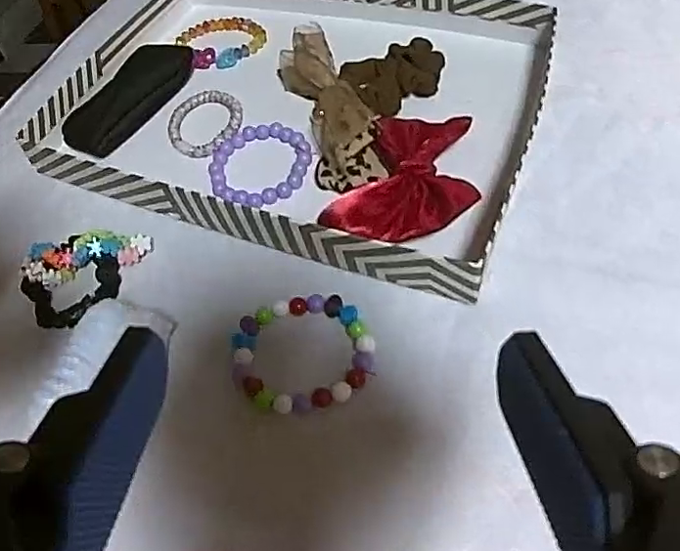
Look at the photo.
Checking: how far is point (529, 442) from my camera right now? Answer in a sentence.
=> Its depth is about 10.2 centimeters.
Estimate the camera's range to point (514, 237). Tell me briefly.
=> Maybe 31.6 centimeters.
Please tell me the depth of point (506, 465) as seen from the camera. Answer in a sentence.
=> It's roughly 25.0 centimeters from the lens.
How far apart, point to point, are point (160, 322) and point (529, 442)? Tell me briefly.
=> Close to 22.8 centimeters.
Say the depth of point (186, 457). Tell me briefly.
=> Somewhere near 27.1 centimeters.
Point (142, 197) is how far from the camera? Tell me briefly.
=> Around 35.0 centimeters.
Looking at this photo, what's the depth of point (160, 322)? Tell me briefly.
=> Roughly 29.4 centimeters.
